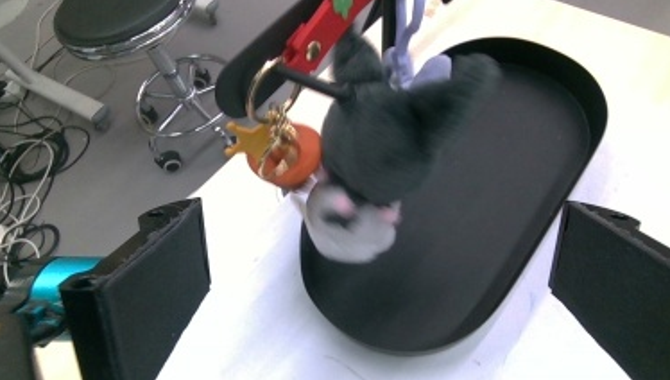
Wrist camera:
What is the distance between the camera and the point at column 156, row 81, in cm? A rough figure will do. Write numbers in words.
One hundred twenty-six centimetres.
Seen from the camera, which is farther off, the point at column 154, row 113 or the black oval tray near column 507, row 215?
The point at column 154, row 113.
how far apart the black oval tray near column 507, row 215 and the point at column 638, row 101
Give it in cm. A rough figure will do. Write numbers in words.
Seventeen centimetres.
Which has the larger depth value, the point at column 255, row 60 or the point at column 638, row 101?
The point at column 638, row 101.
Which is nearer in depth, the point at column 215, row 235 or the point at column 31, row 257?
The point at column 215, row 235.
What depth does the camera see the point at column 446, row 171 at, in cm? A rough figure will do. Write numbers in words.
Thirty-two centimetres.
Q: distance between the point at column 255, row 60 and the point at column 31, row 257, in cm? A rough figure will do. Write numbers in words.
One hundred twenty-five centimetres.
